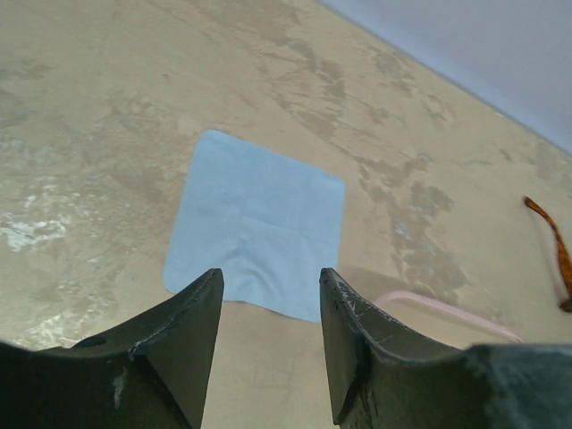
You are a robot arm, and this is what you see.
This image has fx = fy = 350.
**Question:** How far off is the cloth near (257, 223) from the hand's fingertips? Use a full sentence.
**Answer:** The distance from the fingertips to the cloth near (257, 223) is 13.6 cm.

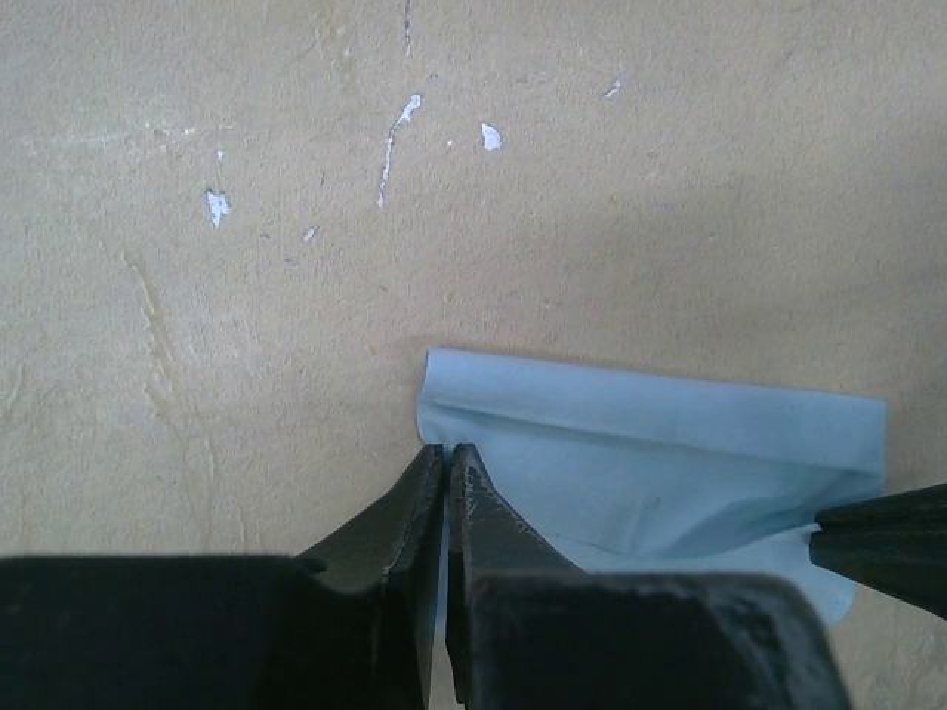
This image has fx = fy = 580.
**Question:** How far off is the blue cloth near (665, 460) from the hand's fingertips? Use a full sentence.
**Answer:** The distance from the fingertips to the blue cloth near (665, 460) is 6.1 cm.

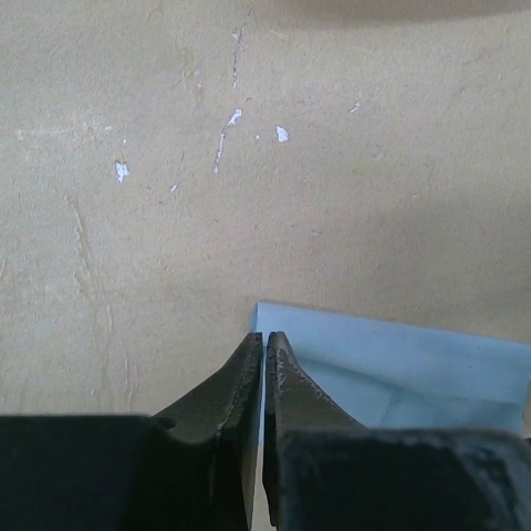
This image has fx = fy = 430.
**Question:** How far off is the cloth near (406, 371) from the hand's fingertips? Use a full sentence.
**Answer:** The distance from the fingertips to the cloth near (406, 371) is 8.2 cm.

